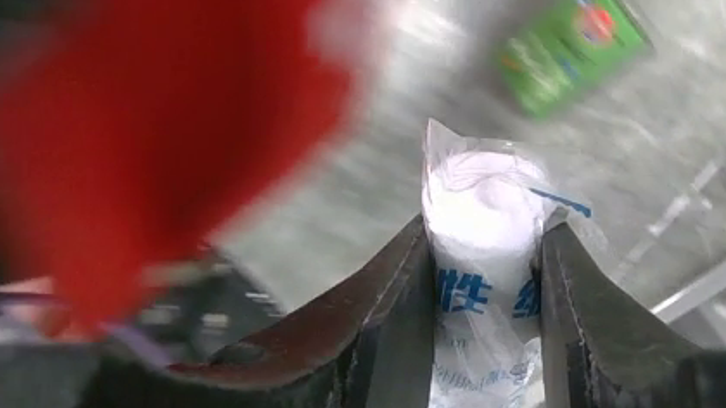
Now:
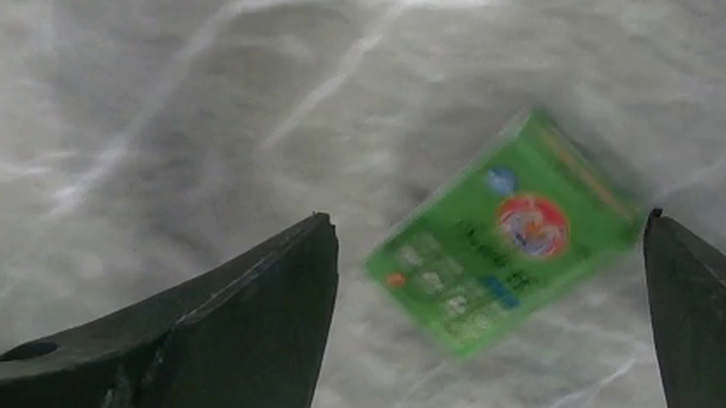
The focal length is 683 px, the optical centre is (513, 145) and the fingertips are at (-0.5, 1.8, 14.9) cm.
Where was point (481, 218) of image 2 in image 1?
[566, 19]
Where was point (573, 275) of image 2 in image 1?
[611, 56]
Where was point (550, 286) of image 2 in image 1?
[599, 65]
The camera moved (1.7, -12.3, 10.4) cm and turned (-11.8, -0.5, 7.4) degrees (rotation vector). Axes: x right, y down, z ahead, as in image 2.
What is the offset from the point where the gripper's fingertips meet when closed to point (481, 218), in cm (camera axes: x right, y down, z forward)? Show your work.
In image 1: (566, 19)
Lens distortion: small
Without the rotation = (566, 19) rotated by (11.8, 0.5, -7.4) degrees = (548, -141)
Parallax in y = -141 - 218 = -359 px
Pixels from centre = -141 - 145 = -286 px
Depth = (focal length * move down - pixels from centre * move ahead) / parallax = (683 * (-12.3) - (-286) * 10.4) / (-359) = (-8400.9 - (-2974.4)) / (-359) = -5426.5 / (-359) = 15.1 cm
Right of the camera = (x - centre x) * depth / focal length = (481 - 513) * 15.1 / 683 = -0.7 cm
Down from the camera = (y - centre y) * depth / focal length = (218 - 145) * 15.1 / 683 = 1.6 cm
From the fingertips = (right, down, depth) - fingertips = (-0.7, 1.6, 15.1) - (-0.5, 1.8, 14.9) = (-0.2, -0.2, 0.2) cm
Is that point where the fingertips would close? yes
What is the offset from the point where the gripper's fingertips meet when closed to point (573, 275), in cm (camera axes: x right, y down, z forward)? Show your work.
In image 1: (611, 56)
Lens distortion: small
Without the rotation = (611, 56) rotated by (11.8, 0.5, -7.4) degrees = (600, -106)
Parallax in y = -106 - 275 = -381 px
Pixels from centre = -106 - 145 = -251 px
Depth = (focal length * move down - pixels from centre * move ahead) / parallax = (683 * (-12.3) - (-251) * 10.4) / (-381) = (-8400.9 - (-2610.4)) / (-381) = -5790.5 / (-381) = 15.2 cm
Right of the camera = (x - centre x) * depth / focal length = (573 - 513) * 15.2 / 683 = 1.3 cm
Down from the camera = (y - centre y) * depth / focal length = (275 - 145) * 15.2 / 683 = 2.9 cm
From the fingertips = (right, down, depth) - fingertips = (1.3, 2.9, 15.2) - (-0.5, 1.8, 14.9) = (1.8, 1.1, 0.3) cm
Is that point where the fingertips would close? yes
